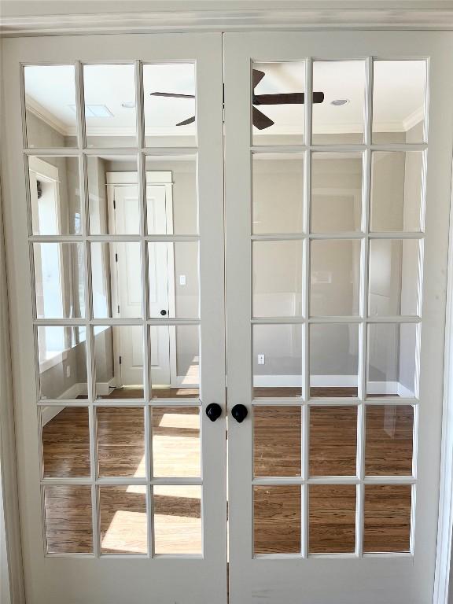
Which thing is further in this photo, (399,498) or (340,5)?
(399,498)

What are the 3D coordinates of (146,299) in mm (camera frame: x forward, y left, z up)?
(1567, 309, 11)

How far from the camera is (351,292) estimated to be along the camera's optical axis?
1582 millimetres

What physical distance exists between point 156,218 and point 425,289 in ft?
3.53

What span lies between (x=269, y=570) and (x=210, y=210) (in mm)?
1444

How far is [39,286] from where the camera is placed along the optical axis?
5.24 ft

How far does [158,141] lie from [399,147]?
0.91m

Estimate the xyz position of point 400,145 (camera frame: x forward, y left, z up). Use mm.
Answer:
(1518, -654, 586)

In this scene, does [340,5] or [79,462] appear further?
[79,462]

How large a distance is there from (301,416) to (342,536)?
1.83 feet

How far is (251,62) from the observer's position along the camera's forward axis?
4.86 feet

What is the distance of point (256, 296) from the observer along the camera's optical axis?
1.58 metres

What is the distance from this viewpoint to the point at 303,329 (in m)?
1.58

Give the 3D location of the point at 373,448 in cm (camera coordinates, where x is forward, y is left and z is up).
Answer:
(164, -59, -59)

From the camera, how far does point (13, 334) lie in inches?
62.6

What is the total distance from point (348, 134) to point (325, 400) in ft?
3.37

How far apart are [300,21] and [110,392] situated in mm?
1542

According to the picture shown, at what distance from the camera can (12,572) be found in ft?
5.22

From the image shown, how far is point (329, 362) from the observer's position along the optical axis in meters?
1.61

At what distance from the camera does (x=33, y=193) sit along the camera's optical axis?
156cm
